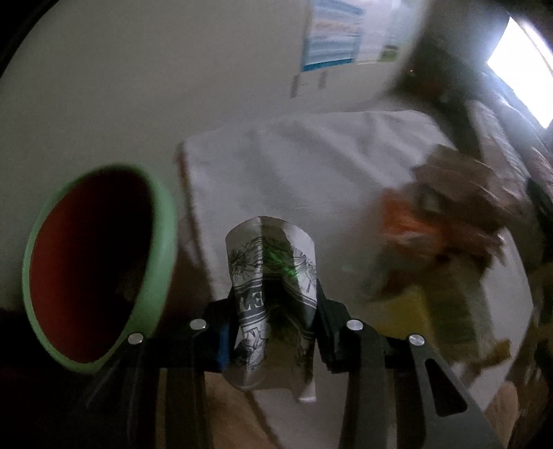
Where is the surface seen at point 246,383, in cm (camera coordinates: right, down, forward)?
(-1.4, 6.7, 7.8)

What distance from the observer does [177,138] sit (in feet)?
1.271

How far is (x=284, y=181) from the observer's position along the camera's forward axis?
0.226 metres

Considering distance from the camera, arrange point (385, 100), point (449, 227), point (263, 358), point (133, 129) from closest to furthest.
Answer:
point (263, 358), point (449, 227), point (133, 129), point (385, 100)

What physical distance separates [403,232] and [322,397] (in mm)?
149

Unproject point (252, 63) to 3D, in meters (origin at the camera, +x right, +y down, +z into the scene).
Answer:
(-0.057, -0.399, 0.377)

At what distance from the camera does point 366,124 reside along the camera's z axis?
0.301 m

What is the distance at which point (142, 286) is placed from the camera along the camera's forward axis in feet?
0.422

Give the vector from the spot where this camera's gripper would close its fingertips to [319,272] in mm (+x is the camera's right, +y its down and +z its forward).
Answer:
(38, -1, 52)

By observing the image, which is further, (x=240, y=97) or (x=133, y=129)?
(x=240, y=97)

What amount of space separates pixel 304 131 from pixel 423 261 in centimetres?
22.6

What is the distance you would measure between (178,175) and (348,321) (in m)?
0.236

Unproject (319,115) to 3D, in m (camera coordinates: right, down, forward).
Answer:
(0.068, -0.187, 0.296)

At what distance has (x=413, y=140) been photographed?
302 millimetres

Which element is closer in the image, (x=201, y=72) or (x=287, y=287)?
(x=287, y=287)

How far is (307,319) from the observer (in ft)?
0.278

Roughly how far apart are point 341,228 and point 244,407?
0.183 meters

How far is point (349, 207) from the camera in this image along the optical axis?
0.716ft

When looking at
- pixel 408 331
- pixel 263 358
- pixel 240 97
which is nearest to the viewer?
pixel 263 358

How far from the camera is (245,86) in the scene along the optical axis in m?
0.424

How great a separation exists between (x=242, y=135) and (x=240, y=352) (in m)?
0.255

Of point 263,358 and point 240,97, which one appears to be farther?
point 240,97

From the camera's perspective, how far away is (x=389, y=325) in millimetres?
137

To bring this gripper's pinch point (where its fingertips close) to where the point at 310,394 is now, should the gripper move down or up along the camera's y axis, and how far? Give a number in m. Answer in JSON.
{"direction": "down", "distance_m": 0.045}

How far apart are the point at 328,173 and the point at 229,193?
0.115 m

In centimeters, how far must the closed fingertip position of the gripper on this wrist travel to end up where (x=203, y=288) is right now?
7.4

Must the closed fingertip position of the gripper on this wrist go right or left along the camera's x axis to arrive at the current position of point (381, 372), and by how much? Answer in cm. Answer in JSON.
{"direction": "right", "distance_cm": 3.3}
